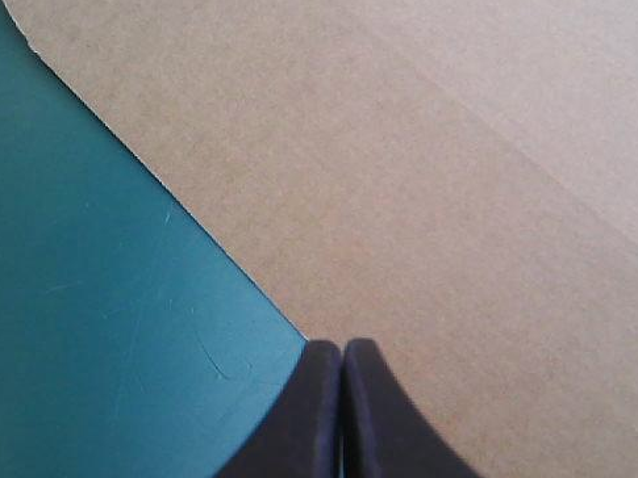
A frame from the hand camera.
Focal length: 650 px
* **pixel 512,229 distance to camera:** 10 inches.
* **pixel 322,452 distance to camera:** 3 inches.
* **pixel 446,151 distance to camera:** 10 inches.
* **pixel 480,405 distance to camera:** 9 inches.
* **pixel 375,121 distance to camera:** 10 inches.
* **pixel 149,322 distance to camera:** 9 inches.
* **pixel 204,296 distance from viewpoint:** 10 inches.
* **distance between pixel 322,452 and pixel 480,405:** 6 inches.
